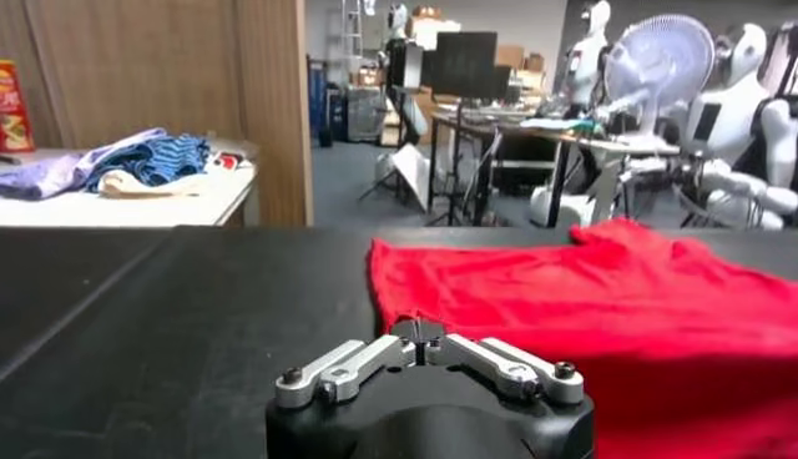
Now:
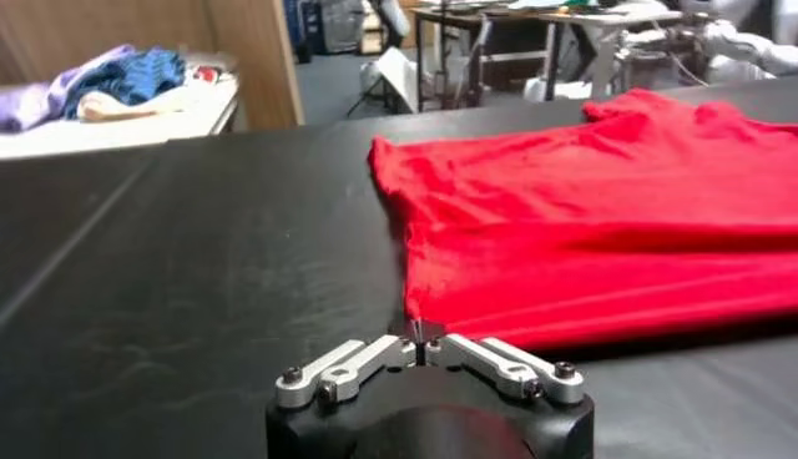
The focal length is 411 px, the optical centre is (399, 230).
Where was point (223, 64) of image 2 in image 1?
[245, 152]
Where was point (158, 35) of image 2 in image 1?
[193, 119]
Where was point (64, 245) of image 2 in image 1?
[40, 335]
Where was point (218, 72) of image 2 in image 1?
[239, 160]
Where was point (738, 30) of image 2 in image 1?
[733, 170]
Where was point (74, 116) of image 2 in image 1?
[94, 189]
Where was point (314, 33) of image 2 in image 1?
[338, 122]
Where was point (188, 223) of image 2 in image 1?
[172, 326]
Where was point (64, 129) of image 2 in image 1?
[81, 201]
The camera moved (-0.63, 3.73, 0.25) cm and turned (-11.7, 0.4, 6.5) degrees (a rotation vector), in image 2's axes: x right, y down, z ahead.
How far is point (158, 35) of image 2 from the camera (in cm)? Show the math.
In image 1: (193, 119)
Lens distortion: small
Without the rotation = (193, 119) rotated by (11.7, -0.4, -6.5) degrees = (157, 49)
Shift in y = 49 - 35 = 14 px
Pixels from centre = 49 - 230 = -181 px
Depth = (focal length · move down - pixels from centre · move ahead) / shift = (411 · 3.73 - (-181) · 0.25) / 14 = (1533.03 - (-45.25)) / 14 = 1578.28 / 14 = 112.7 cm
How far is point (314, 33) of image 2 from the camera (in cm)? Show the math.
In image 1: (338, 122)
Lens distortion: small
Without the rotation = (338, 122) rotated by (11.7, -0.4, -6.5) degrees = (312, 34)
Shift in x = 312 - 314 = -2 px, too small to triangulate
Depth by eye ≈ 607.2 cm
